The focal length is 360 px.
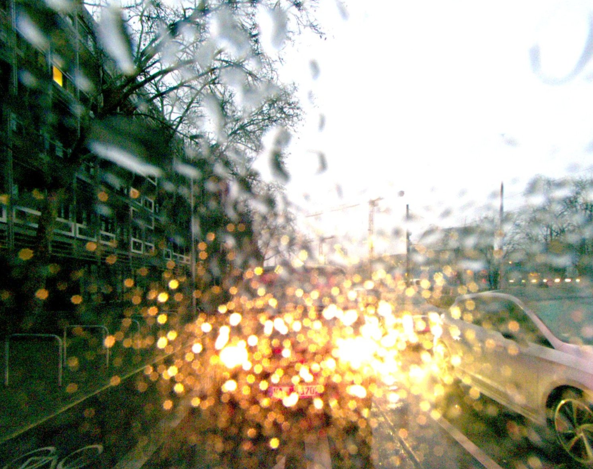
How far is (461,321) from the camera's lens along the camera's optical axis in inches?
193

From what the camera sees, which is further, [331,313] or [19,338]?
[19,338]

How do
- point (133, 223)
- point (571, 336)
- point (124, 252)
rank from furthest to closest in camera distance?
point (133, 223), point (124, 252), point (571, 336)

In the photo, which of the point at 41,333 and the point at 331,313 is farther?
the point at 41,333

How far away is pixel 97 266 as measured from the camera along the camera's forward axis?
23.9m

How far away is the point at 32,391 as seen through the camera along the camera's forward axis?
230 inches

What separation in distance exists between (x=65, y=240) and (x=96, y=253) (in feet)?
10.5

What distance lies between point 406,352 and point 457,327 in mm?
4326

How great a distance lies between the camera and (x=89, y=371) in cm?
744

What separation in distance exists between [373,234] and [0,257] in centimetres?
3754

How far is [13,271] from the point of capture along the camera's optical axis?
22467 millimetres

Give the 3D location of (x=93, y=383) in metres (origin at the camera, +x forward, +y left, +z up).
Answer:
(6.39, 3.69, -2.73)

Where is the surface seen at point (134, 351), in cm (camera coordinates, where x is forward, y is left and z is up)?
(986, 448, -328)

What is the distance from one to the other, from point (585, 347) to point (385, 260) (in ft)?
129

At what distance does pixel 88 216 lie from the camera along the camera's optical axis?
25613mm

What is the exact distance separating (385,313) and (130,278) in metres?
27.0

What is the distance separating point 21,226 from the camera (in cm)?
1751

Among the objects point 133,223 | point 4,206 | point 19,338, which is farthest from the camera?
point 133,223

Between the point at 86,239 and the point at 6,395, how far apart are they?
19048 mm

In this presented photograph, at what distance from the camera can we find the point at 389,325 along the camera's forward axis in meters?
9.57

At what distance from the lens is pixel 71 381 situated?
21.6ft

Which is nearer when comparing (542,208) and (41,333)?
(41,333)

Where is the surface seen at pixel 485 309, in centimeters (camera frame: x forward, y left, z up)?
(460, -249, -99)
